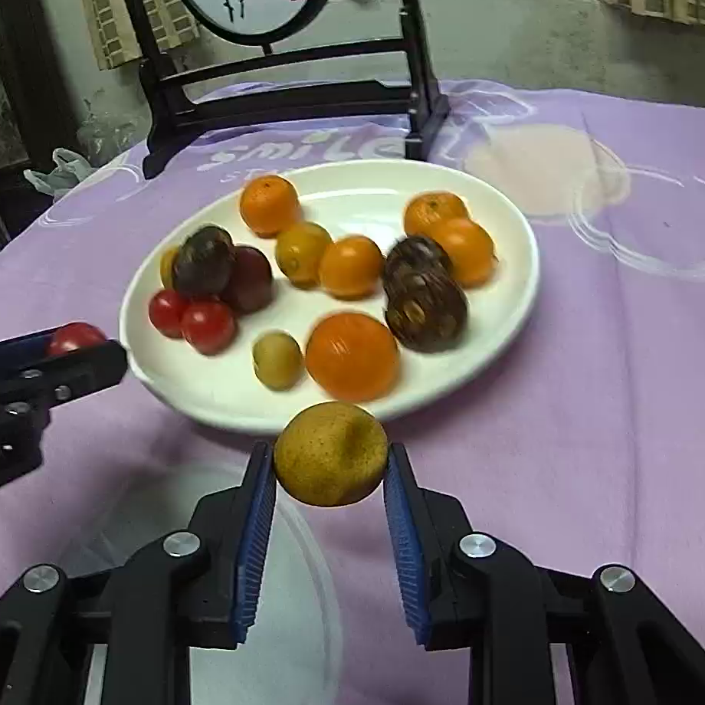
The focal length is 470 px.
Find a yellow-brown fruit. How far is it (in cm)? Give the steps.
Position in the image: (329, 452)
Edges: (273, 454), (388, 454)
Span in the image = 388 − 273 = 115 px
True span ≈ 2.9 cm
Distance from the camera = focal length × true span / span in the image = 470 × 2.9 / 115 = 11.9 cm
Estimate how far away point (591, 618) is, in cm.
5.9
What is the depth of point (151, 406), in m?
0.262
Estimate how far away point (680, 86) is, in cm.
70.8
